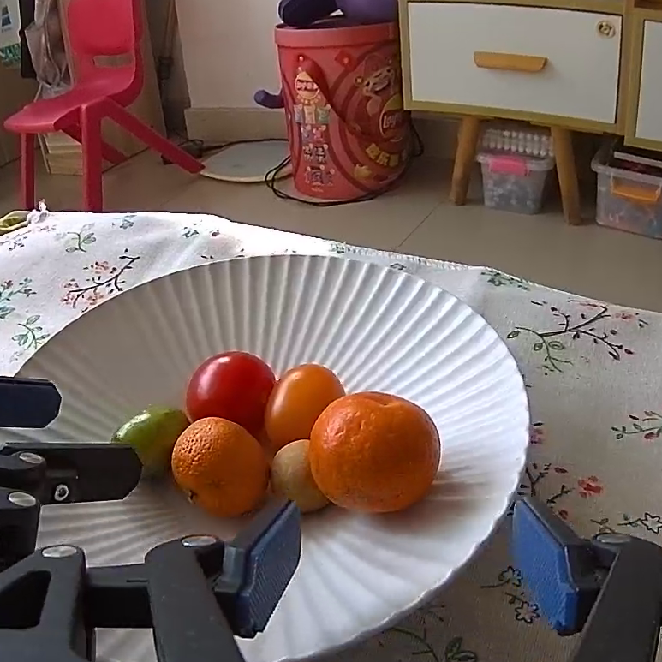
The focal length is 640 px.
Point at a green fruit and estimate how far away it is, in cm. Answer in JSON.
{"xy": [156, 428], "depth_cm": 22.3}
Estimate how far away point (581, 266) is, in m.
0.998
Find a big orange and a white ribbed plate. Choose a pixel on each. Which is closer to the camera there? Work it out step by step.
Big orange: pixel (375, 447), depth ~ 18.6 cm
White ribbed plate: pixel (390, 331), depth ~ 27.2 cm
Comparison: 18.6 < 27.2
Closer to the camera: big orange
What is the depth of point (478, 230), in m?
1.098
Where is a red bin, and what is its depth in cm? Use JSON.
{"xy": [342, 72], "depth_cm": 106.8}
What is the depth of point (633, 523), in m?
0.225
